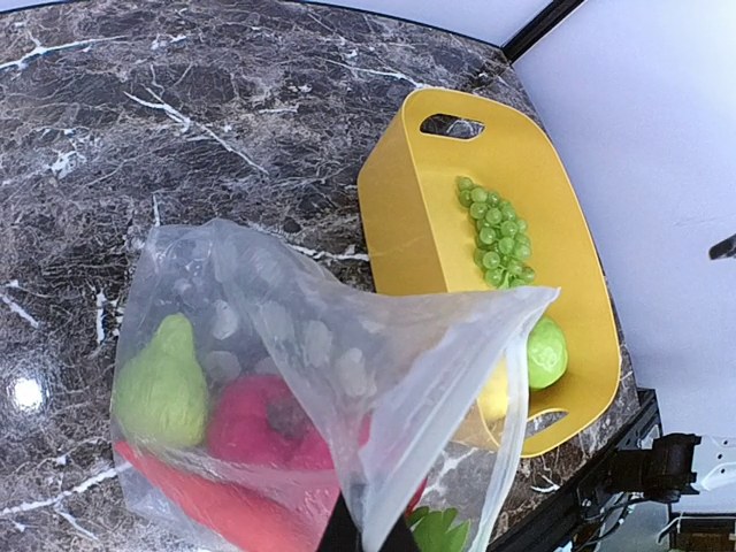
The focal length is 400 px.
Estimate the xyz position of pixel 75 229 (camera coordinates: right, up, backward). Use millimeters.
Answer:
(-229, 39, -261)

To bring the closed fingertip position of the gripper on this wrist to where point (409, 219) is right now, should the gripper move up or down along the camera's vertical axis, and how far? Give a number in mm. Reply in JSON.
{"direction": "up", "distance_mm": 96}

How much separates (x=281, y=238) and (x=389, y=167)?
111 mm

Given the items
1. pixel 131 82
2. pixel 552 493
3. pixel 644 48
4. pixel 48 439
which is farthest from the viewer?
pixel 644 48

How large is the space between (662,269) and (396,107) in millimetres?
514

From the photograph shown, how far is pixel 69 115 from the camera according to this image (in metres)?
0.278

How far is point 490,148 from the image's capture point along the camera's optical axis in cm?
41.0

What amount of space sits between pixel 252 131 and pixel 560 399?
0.401 m

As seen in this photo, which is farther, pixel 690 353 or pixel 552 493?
pixel 690 353

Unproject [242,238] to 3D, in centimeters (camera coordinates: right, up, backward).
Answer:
(-9.2, 3.1, -30.2)

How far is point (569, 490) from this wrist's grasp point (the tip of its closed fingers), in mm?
462

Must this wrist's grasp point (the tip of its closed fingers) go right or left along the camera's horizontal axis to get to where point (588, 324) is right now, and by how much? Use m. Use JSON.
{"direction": "right", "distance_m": 0.235}

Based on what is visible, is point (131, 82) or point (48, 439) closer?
point (48, 439)

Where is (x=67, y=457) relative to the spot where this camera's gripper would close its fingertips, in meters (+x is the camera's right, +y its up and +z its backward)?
(-0.215, -0.077, -0.120)

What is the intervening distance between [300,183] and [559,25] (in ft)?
2.140

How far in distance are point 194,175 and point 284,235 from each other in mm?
98

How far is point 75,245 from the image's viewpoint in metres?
0.259

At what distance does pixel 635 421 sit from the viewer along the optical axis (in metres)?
0.507

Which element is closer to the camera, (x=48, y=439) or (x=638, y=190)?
(x=48, y=439)

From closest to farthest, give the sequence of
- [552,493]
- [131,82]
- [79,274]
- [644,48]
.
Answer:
[552,493] < [79,274] < [131,82] < [644,48]

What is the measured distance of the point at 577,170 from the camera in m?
0.648

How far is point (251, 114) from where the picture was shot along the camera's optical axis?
1.189 ft

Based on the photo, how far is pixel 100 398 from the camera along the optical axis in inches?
9.39

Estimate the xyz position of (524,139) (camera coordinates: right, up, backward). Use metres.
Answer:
(0.181, 0.150, -0.386)

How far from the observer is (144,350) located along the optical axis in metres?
0.254

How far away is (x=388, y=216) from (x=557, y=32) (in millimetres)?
640

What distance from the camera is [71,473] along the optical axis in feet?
0.691
